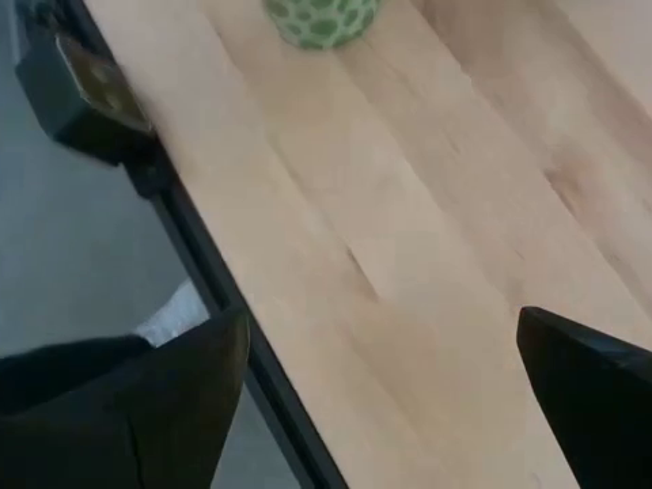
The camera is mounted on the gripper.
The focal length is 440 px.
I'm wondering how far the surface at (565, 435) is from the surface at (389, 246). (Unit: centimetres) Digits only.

12.7

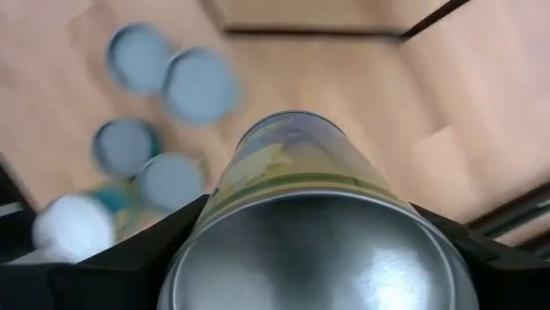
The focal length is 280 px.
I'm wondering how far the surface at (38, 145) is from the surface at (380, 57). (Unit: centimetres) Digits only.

40.9

